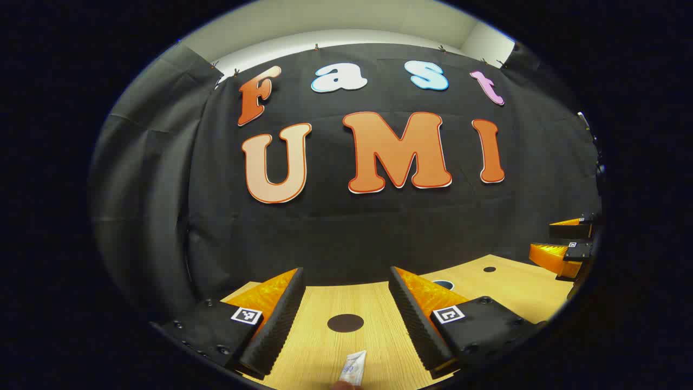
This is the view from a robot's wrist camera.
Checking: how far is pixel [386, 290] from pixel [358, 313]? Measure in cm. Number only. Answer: 14.9
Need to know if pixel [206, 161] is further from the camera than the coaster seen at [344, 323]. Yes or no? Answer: Yes
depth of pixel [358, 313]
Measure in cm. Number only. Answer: 36.7
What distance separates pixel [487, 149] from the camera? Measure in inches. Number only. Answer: 19.3
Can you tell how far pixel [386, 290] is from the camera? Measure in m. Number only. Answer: 0.480
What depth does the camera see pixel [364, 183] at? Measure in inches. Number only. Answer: 21.8
